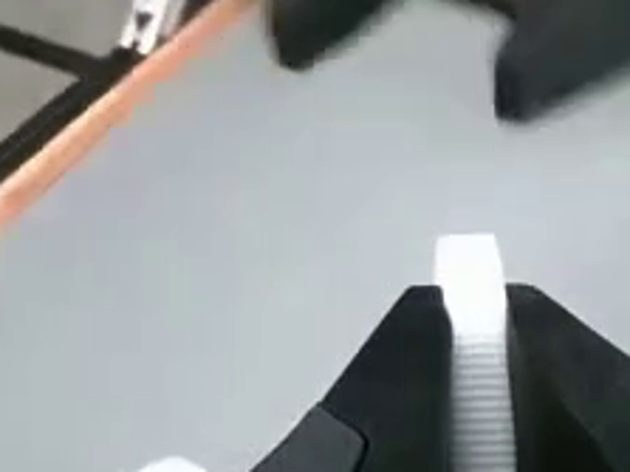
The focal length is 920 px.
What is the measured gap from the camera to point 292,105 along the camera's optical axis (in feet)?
1.500

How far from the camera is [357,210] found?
40.6cm

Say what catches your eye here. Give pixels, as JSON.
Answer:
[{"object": "white cap", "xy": [467, 385]}]

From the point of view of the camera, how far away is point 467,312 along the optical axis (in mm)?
97

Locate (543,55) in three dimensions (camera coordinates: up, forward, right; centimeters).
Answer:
(2.2, 10.8, 2.8)

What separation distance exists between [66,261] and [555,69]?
317mm

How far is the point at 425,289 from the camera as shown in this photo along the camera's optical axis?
0.105m

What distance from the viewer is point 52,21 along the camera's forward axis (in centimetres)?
225.6

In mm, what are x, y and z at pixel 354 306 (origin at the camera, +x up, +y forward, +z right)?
(-28, 369, 16)

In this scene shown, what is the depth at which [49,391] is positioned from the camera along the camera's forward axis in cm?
35.2

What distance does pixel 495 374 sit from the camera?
9.2 cm

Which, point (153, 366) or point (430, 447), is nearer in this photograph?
point (430, 447)

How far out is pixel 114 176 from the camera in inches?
16.97

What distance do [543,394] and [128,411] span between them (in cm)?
28.3

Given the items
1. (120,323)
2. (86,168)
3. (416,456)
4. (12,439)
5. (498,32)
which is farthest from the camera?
(498,32)

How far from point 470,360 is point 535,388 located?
1.1 cm

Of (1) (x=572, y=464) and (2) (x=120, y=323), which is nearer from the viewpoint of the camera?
(1) (x=572, y=464)

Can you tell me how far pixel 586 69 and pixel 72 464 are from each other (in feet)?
0.872
